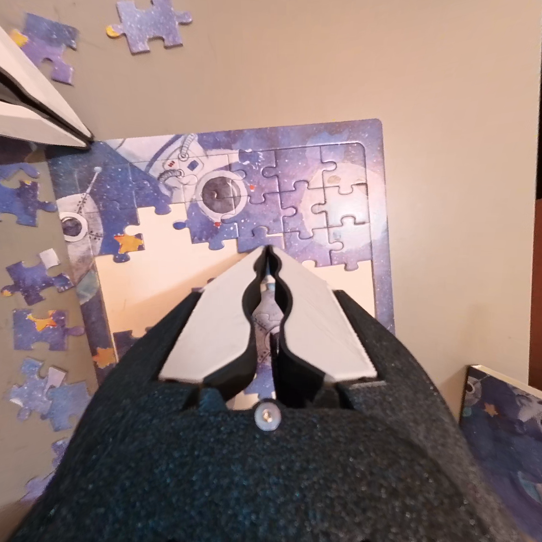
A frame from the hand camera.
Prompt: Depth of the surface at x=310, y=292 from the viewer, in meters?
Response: 0.095 m.

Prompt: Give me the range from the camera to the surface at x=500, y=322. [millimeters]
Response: 183 mm.

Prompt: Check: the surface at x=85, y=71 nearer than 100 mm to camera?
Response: No.

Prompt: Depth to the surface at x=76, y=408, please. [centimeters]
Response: 15.6 cm.

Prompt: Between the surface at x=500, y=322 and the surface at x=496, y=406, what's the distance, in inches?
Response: 2.5 in.

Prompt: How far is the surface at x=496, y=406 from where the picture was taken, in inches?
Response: 6.5 in.

